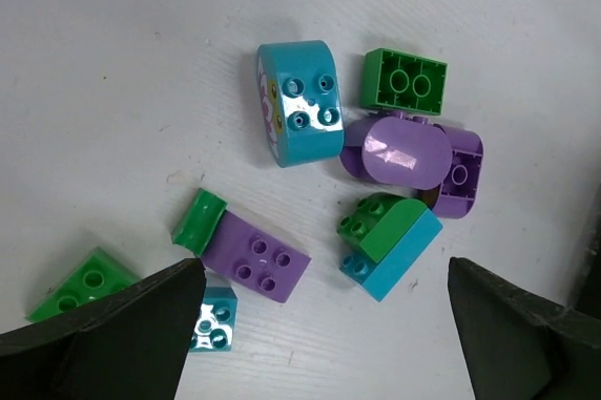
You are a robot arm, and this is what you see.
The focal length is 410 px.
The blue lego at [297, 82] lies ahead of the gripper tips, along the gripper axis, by 9.5 cm.
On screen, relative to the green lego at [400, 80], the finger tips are lower.
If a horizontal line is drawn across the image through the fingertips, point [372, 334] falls below it.
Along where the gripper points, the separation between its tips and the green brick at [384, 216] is 7.3 cm.
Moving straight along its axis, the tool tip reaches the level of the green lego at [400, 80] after 13.8 cm.
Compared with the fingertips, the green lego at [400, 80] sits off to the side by 4.3 cm to the right.
